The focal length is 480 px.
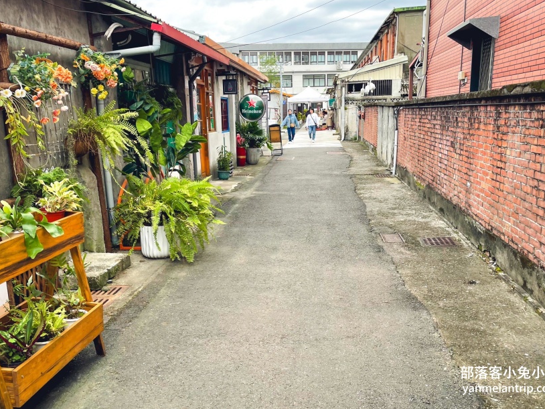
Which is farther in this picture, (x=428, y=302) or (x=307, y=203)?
(x=307, y=203)

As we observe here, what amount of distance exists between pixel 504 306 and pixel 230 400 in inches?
116

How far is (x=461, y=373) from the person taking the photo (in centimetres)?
349

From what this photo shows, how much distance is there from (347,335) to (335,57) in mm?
80778

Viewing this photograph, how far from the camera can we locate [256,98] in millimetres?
15846

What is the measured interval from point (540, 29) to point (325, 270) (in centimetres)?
541

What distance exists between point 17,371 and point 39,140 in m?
2.79

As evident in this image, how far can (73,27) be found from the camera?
6.21 m

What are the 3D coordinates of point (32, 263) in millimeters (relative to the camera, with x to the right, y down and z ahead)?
(-1570, 386, 3110)

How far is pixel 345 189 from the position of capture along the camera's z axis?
11589 mm

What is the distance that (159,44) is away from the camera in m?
6.68

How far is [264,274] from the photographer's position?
19.0 feet

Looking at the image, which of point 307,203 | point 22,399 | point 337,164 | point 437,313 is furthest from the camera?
point 337,164

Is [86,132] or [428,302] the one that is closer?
[428,302]

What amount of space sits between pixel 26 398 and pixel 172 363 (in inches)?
44.5

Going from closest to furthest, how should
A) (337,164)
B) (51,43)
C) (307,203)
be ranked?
1. (51,43)
2. (307,203)
3. (337,164)

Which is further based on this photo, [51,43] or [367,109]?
[367,109]

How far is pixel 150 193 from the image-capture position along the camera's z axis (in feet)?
20.8

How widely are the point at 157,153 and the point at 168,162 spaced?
71 centimetres

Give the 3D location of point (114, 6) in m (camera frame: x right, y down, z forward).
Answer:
(-2.03, -2.54, 6.20)

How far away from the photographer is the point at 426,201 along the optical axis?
31.7 ft

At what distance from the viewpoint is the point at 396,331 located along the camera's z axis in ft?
13.8

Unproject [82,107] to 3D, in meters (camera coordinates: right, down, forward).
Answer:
(-2.48, -1.26, 6.25)
